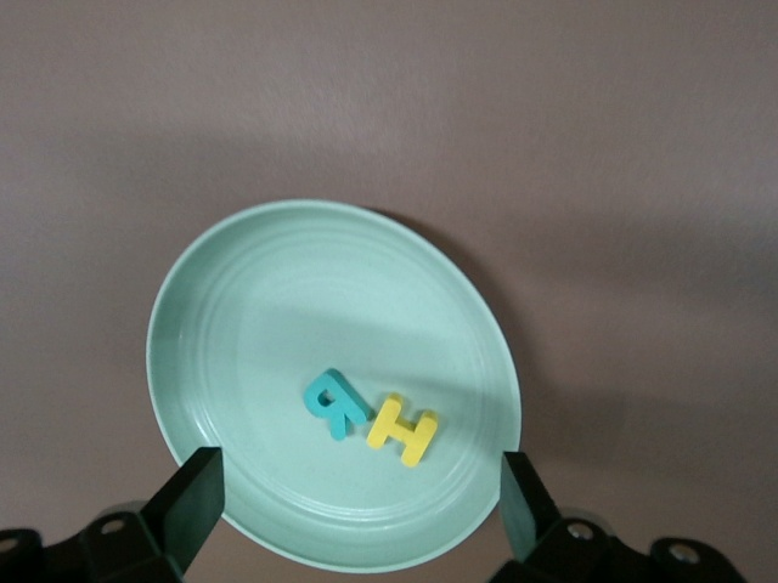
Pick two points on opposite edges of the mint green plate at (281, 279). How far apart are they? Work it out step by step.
True size ~ 19.5 cm
Edges: (205, 232), (464, 538)
Apparent size = sqrt((464 - 205)**2 + (538 - 232)**2) = 401 px
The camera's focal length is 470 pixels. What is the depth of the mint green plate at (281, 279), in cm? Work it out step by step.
Distance = focal length * true size / apparent size = 470 * 19.5 / 401 = 22.9 cm
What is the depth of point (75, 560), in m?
0.099
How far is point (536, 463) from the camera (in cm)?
24.2
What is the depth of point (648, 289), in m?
0.210
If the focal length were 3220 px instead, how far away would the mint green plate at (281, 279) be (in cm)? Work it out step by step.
Distance = focal length * true size / apparent size = 3220 * 19.5 / 401 = 156.6 cm
